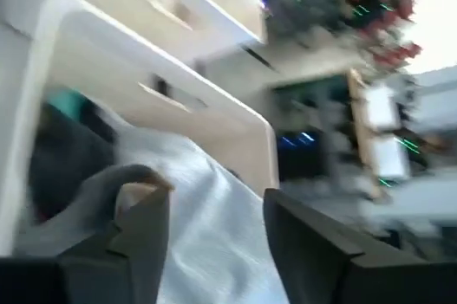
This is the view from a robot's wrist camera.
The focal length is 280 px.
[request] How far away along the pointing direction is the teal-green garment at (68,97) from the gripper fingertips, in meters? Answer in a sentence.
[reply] Along the tool axis, the teal-green garment at (68,97) sits beyond the tool tip by 0.17 m.
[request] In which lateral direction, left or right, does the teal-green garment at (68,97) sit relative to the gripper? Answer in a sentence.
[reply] The teal-green garment at (68,97) is positioned to the gripper's left.
